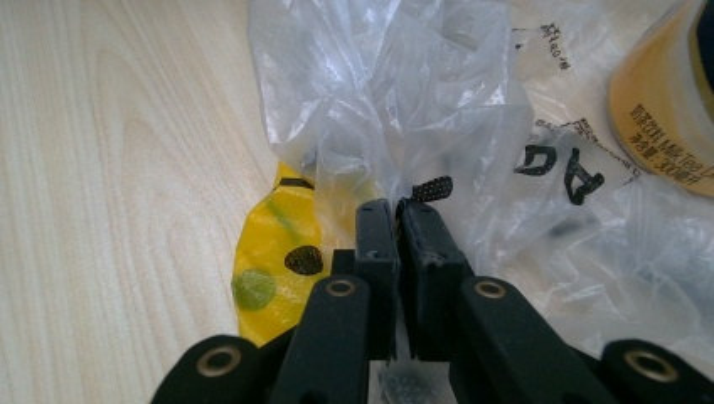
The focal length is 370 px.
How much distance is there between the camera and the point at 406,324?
78 millimetres

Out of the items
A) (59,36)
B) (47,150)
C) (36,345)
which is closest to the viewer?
(36,345)

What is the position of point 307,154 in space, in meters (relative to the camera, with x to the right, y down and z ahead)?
(-0.013, -0.013, 0.100)

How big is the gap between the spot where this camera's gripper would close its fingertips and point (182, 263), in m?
0.068

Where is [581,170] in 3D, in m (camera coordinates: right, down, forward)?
(0.063, -0.009, 0.102)

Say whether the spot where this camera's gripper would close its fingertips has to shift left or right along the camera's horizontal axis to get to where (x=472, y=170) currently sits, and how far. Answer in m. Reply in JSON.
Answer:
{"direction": "right", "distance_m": 0.020}

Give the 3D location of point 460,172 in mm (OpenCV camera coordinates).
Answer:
(26, -7, 90)

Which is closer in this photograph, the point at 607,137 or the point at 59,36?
the point at 607,137

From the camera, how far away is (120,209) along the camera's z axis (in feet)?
0.429

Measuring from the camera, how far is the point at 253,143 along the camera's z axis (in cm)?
13.5

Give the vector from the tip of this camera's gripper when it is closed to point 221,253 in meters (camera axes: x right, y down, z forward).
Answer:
(-0.053, 0.010, 0.008)

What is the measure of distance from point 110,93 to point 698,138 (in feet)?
0.661

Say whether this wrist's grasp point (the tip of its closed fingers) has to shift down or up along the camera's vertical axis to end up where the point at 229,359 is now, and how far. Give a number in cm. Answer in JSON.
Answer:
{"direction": "down", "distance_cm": 1.8}

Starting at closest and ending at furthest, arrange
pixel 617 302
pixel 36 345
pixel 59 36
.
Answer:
pixel 617 302
pixel 36 345
pixel 59 36

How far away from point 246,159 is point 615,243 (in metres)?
0.120

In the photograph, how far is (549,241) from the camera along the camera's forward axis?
8.9cm

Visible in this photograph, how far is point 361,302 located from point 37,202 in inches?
5.59

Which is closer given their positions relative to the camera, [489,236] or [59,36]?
[489,236]

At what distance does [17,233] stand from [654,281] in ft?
0.681

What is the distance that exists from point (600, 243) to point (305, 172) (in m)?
0.078

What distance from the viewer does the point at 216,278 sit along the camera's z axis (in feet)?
0.386

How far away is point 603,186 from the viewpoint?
0.338ft

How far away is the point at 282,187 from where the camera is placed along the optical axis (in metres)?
0.098

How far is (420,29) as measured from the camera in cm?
10.3

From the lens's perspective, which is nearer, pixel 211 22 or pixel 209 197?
pixel 209 197

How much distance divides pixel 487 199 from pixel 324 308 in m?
0.049

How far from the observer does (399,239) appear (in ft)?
0.281
